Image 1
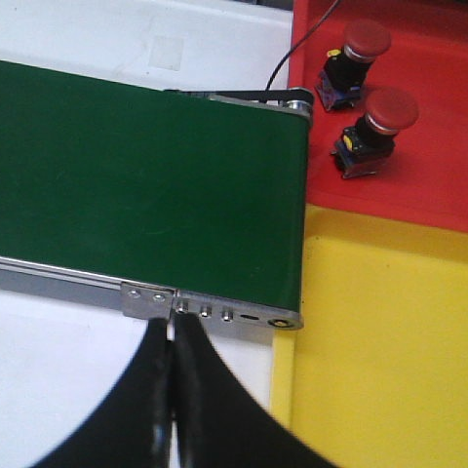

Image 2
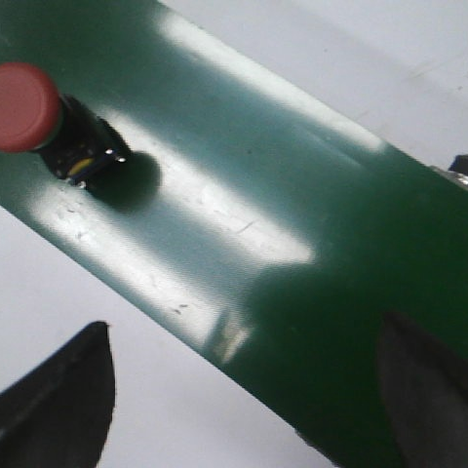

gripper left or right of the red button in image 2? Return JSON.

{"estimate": "right"}

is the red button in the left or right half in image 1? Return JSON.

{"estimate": "right"}

